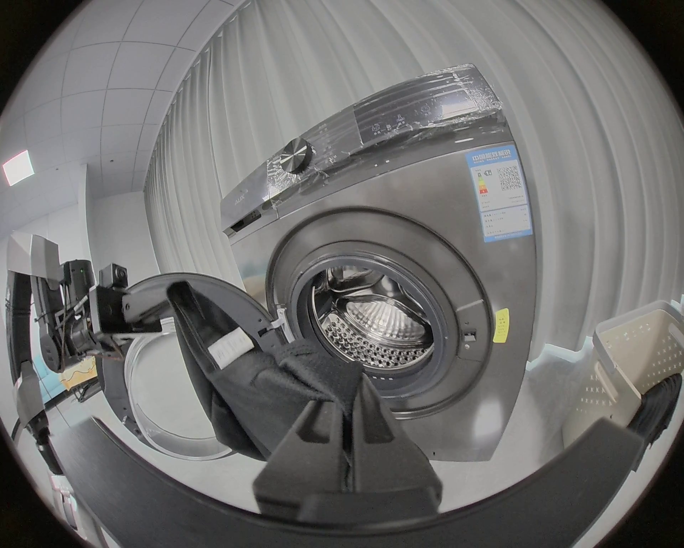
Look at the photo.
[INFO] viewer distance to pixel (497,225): 18 centimeters
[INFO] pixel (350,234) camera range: 29 centimeters
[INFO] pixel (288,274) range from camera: 38 centimeters
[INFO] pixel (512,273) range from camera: 19 centimeters
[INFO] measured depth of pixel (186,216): 141 centimeters
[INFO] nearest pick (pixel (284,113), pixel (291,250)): pixel (291,250)
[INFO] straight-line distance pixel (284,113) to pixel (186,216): 144 centimeters
